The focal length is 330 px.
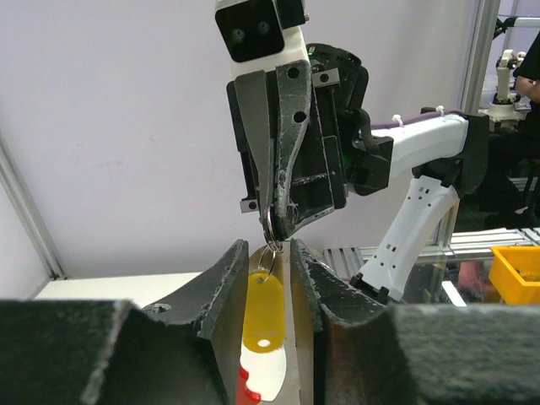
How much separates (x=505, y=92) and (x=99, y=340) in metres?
2.06

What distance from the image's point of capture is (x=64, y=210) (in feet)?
2.63

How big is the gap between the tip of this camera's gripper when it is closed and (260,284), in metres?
0.02

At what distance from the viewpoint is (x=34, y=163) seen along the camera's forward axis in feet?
2.44

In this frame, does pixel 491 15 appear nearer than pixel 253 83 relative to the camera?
No

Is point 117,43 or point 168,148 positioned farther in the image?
point 168,148

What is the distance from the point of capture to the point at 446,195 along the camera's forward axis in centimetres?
48.4

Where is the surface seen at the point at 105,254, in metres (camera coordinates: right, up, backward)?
(-0.433, -0.127, -0.861)

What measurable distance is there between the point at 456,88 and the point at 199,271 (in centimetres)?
72.5

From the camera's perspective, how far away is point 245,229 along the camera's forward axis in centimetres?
80.7

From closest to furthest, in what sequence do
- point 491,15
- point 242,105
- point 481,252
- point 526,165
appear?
point 242,105 → point 491,15 → point 481,252 → point 526,165

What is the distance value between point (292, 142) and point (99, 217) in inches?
29.69

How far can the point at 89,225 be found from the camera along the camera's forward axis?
820 mm

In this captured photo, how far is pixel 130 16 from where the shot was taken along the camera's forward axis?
59.4 centimetres

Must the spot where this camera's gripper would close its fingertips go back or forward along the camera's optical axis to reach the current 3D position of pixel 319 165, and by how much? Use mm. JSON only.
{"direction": "forward", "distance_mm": 71}

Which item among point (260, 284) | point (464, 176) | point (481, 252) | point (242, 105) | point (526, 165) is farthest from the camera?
point (526, 165)

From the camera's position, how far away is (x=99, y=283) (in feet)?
2.66

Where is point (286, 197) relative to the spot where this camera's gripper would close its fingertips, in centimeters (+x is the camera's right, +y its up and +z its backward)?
(0.8, 2.2, -1.7)

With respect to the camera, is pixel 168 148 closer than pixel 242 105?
No

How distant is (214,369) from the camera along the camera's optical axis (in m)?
0.07

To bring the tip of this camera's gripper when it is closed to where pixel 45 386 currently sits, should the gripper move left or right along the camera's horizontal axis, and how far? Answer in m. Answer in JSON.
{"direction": "left", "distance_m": 0.021}

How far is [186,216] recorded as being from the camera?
2.604 feet

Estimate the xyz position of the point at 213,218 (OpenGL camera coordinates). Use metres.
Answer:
(-0.137, -0.030, -0.794)

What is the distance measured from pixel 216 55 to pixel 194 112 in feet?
0.40

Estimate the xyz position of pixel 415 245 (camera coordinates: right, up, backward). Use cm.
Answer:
(21.8, -5.9, -49.4)

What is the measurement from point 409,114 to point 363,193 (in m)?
0.42

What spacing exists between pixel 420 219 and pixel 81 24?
0.68m
